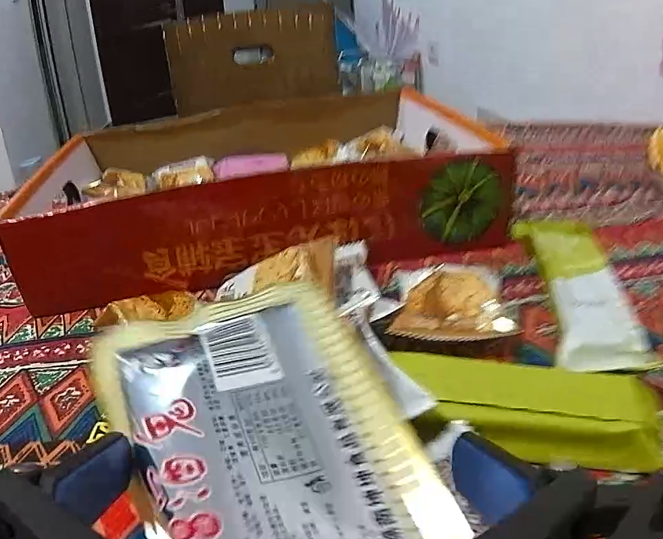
camera range gap pixel (99,14) over pixel (278,46)	279.1 centimetres
sensor-to-pixel (390,306) distance	25.5 centimetres
less depth (pixel (229,122) vs pixel (530,126))	pixel (229,122)
pixel (547,243) distance from lens	29.2 centimetres
pixel (65,40) depth estimate	336.0 centimetres
